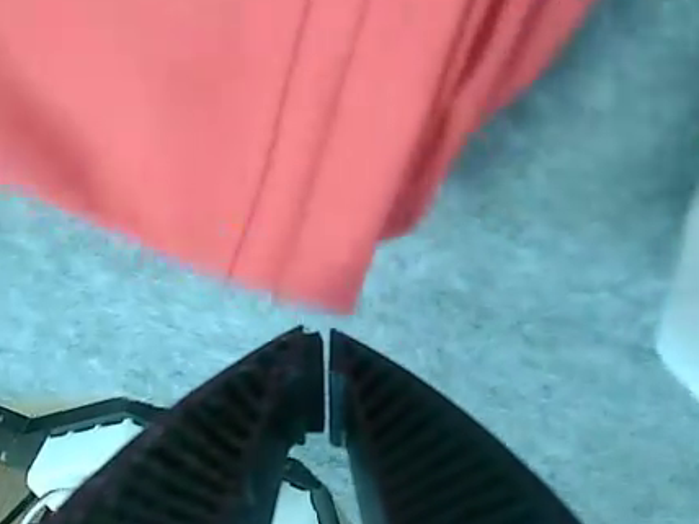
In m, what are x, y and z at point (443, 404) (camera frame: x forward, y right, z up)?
(0.111, 0.014, -0.021)

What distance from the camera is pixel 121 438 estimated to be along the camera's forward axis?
231 millimetres

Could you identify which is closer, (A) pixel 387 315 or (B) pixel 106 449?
(A) pixel 387 315

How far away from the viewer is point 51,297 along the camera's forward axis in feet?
0.644

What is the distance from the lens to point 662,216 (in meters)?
0.129

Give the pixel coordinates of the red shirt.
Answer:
(229,35)

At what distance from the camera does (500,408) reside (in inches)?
7.33

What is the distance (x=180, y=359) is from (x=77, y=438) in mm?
66

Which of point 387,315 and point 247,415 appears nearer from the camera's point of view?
point 247,415

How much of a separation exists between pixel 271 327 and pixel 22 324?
77mm

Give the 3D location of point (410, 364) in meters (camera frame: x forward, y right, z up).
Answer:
(0.181, 0.015, -0.025)

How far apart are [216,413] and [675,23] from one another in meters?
0.085

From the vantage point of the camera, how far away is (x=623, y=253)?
13.8 centimetres

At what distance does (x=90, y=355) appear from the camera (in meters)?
0.215

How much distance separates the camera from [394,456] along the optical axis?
102 mm

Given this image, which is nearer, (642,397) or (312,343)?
(312,343)

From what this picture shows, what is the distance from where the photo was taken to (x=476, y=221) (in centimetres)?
14.0
